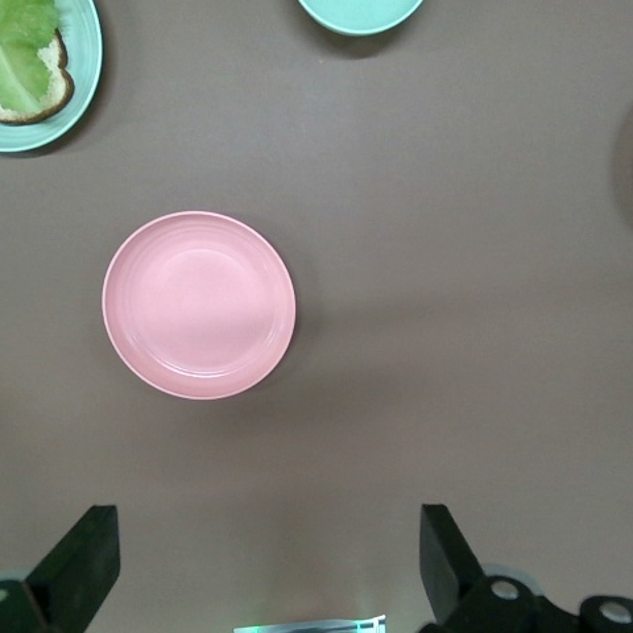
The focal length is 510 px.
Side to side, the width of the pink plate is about 19.8 cm.
